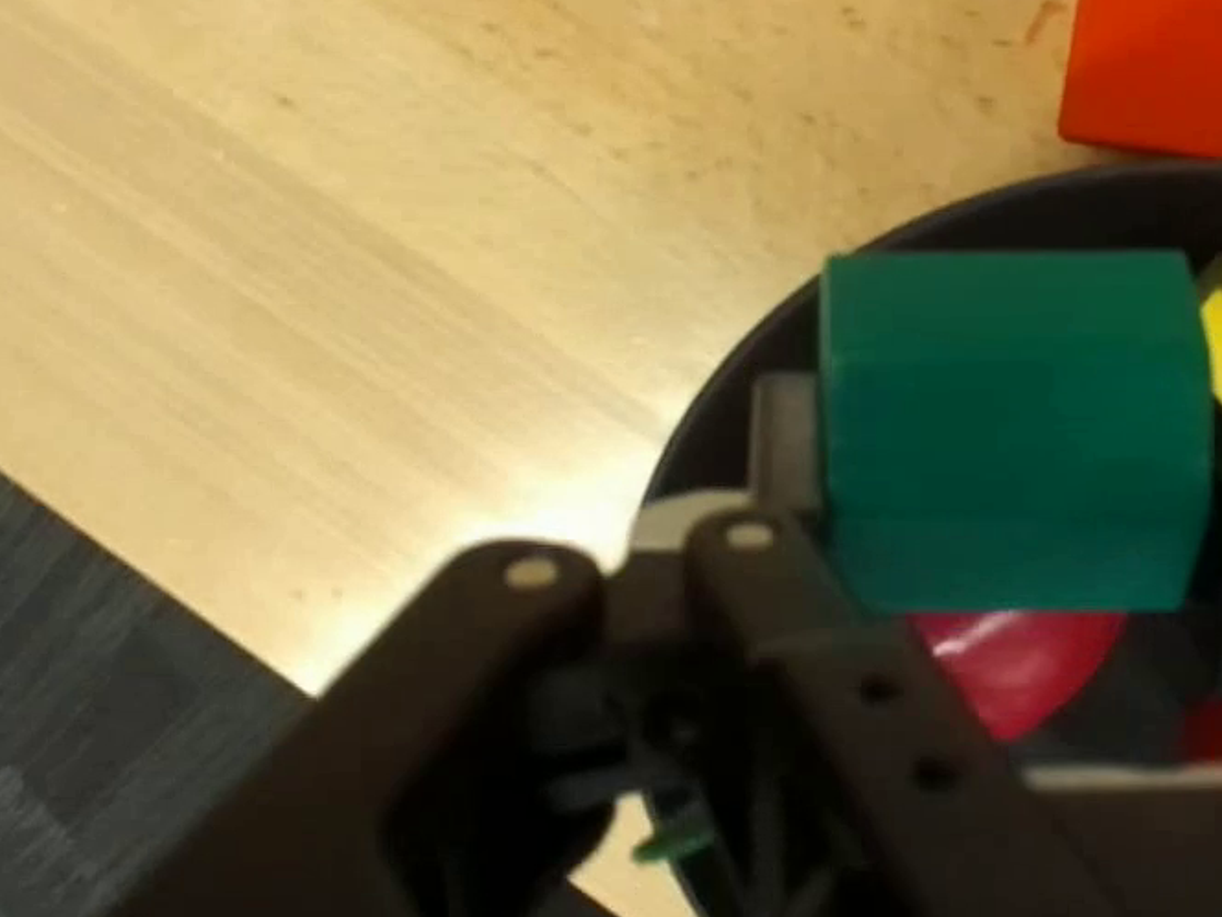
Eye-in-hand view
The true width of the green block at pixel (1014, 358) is 4 centimetres.
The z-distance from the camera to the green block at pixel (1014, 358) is 15 centimetres.
